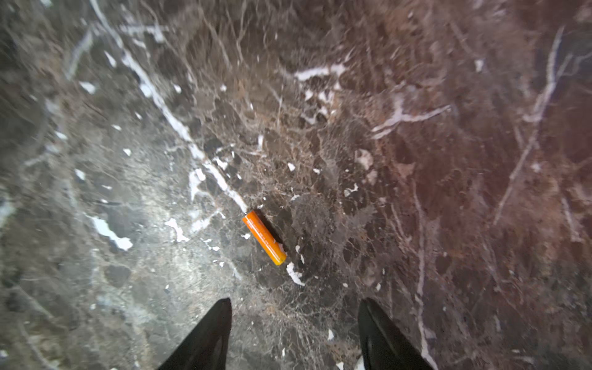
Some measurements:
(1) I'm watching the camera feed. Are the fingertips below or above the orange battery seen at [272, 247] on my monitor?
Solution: below
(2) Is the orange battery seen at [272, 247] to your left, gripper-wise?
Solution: yes
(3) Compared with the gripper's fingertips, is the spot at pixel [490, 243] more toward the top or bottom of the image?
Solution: top
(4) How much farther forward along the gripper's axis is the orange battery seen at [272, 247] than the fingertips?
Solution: roughly 0.061 m
